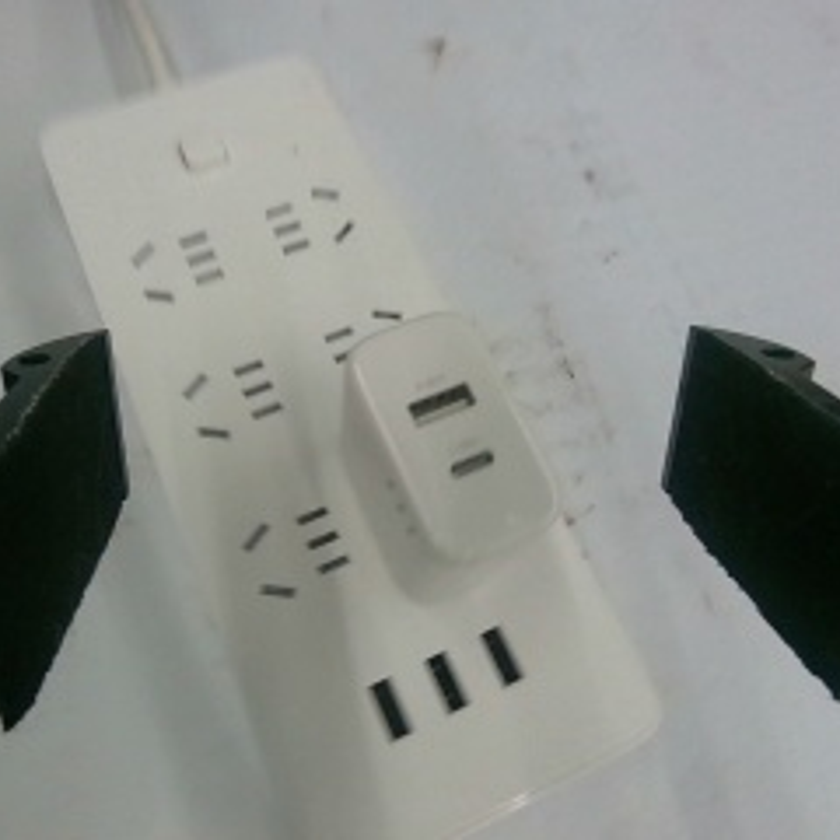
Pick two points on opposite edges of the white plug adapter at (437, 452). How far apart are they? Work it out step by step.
True span ≈ 4.6 cm
Edges: (379, 336), (490, 558)
Span in pixels = √((490 - 379)² + (558 - 336)²) = 248 px
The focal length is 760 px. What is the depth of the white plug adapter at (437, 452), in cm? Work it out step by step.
Distance = focal length × true span / span in pixels = 760 × 4.6 / 248 = 14.1 cm
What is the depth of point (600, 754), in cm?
16.4
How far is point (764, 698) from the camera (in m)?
0.198
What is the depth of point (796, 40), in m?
0.289
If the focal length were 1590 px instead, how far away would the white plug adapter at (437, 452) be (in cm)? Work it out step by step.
Distance = focal length × true span / span in pixels = 1590 × 4.6 / 248 = 29.5 cm
